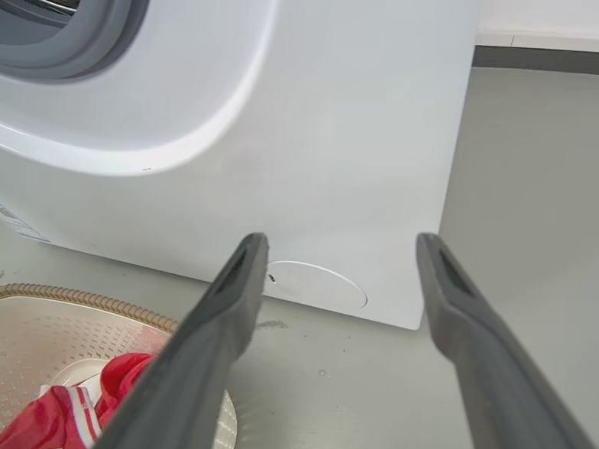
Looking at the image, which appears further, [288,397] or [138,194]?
[288,397]

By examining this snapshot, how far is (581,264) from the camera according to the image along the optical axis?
442mm

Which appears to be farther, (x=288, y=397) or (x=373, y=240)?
(x=288, y=397)

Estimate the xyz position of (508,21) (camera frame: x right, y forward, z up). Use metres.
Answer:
(0.388, 0.652, 0.380)

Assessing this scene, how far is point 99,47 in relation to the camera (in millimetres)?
247

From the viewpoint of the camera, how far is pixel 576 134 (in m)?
0.570

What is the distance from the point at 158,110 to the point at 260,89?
0.113 m

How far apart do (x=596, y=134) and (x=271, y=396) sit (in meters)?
0.637

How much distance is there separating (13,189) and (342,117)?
17.09 inches

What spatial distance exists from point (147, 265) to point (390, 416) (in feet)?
1.189

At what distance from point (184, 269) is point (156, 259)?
0.037 m

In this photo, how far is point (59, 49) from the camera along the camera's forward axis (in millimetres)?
260

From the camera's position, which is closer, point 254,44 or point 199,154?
point 254,44

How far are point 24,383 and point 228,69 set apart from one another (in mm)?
453

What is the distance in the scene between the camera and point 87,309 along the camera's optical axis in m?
0.374

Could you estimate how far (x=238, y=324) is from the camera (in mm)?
86

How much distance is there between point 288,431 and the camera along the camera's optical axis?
404mm

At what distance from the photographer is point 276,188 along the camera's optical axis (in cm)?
27.4

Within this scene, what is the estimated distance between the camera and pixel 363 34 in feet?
0.524

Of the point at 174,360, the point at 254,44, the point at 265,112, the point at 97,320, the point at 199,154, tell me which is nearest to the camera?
the point at 174,360

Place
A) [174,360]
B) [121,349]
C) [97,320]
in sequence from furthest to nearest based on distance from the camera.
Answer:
1. [121,349]
2. [97,320]
3. [174,360]

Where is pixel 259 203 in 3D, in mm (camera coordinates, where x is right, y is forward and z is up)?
(-31, 297, 17)

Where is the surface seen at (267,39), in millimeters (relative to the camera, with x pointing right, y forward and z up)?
(-15, 179, 89)
